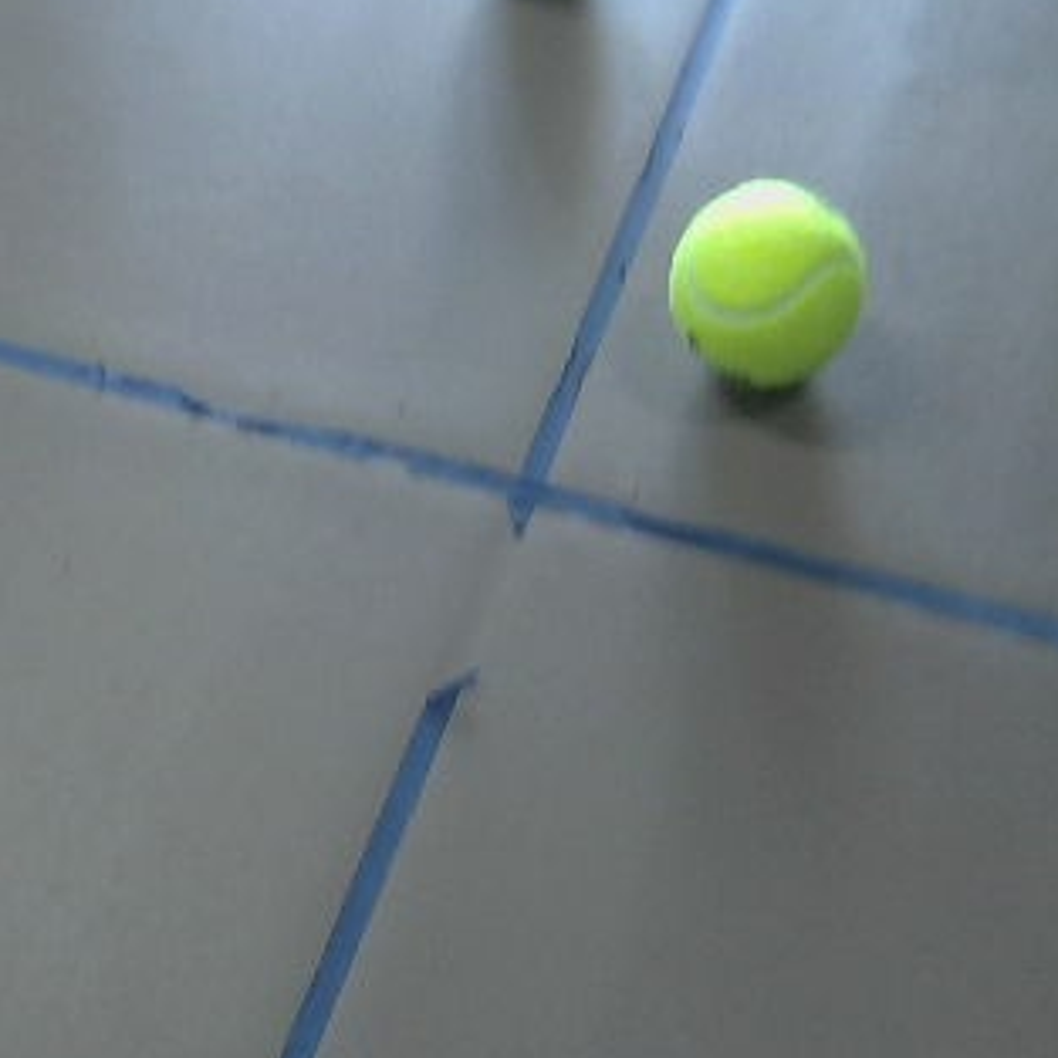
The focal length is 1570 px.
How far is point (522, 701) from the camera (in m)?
0.529
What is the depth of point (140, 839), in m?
0.515
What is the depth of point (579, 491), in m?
0.573
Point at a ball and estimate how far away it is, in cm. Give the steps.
Pixel: (765, 268)
Opposite edges: (698, 213), (837, 352)
Apparent size = √((837 − 698)² + (352 − 213)²) = 197 px
Actual size ≈ 7.0 cm
Distance from the camera = focal length × actual size / apparent size = 1570 × 7.0 / 197 = 55.8 cm
